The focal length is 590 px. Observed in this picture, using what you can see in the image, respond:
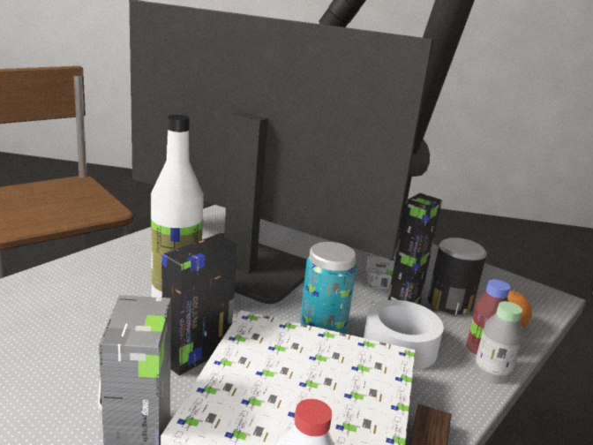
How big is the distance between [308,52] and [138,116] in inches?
14.37

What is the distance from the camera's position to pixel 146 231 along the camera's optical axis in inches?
45.56

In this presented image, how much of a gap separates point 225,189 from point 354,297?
287 millimetres

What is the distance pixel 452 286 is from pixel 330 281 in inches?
9.47

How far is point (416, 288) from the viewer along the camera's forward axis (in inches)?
38.34

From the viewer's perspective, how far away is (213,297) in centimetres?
77.6

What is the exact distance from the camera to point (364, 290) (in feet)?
3.383

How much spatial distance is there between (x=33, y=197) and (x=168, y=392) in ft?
4.695

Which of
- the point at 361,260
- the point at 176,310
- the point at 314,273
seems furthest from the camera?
the point at 361,260

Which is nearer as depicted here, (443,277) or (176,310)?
(176,310)

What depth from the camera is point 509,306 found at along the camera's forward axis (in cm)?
81.5

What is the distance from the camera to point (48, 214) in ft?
5.859

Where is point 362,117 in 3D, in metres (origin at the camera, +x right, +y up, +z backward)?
(0.094, 0.151, -0.864)

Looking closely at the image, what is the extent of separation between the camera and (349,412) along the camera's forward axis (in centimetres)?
66.7

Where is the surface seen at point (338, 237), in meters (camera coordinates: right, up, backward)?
(0.066, -0.023, -0.947)

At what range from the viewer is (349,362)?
0.751m

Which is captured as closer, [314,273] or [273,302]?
[314,273]

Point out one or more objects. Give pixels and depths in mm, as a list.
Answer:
- can (456, 276): 954 mm
- bottle (175, 200): 825 mm
- box (136, 371): 571 mm
